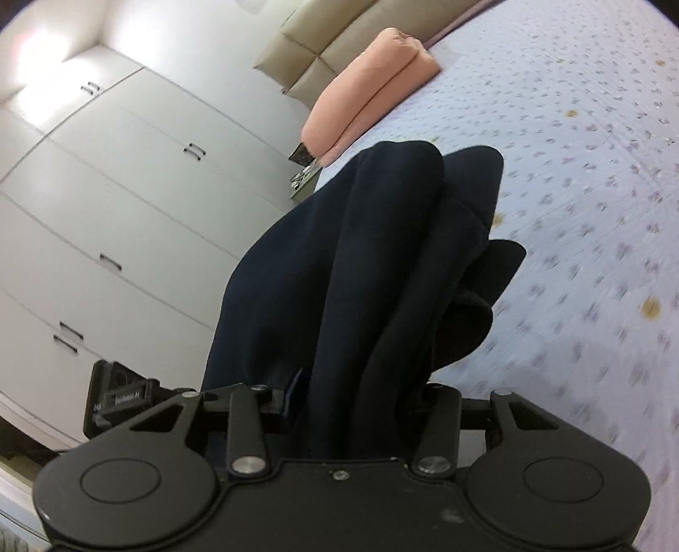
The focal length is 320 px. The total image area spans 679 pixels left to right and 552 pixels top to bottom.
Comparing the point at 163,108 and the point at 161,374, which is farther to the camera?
the point at 163,108

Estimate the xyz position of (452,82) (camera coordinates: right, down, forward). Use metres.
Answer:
(0.306, -0.603, 0.708)

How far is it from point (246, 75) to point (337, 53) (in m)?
0.654

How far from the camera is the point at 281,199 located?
74.91 inches

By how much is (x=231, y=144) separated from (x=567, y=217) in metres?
1.953

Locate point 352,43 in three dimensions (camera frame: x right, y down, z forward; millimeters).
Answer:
(37, -1241, 1190)

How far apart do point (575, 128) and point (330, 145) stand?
3.255 feet

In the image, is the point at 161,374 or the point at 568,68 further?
the point at 161,374

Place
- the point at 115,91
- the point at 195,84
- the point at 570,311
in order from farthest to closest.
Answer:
1. the point at 195,84
2. the point at 115,91
3. the point at 570,311

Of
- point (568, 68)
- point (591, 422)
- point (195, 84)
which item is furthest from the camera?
point (195, 84)

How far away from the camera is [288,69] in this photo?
4.475ft

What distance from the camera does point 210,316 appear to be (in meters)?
1.401

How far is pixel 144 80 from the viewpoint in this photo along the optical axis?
1361 millimetres

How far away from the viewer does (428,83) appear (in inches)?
33.60

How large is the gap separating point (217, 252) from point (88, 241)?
674 mm

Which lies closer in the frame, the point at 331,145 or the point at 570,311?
the point at 570,311

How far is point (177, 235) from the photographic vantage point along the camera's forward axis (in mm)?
1376

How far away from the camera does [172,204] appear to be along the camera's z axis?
4.555 feet

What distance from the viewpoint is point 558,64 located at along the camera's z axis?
38.0 centimetres

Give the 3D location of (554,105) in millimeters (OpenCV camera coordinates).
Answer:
(340, -304, 355)

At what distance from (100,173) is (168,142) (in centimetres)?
45.5

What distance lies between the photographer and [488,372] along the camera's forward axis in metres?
0.278

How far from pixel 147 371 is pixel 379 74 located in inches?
58.38
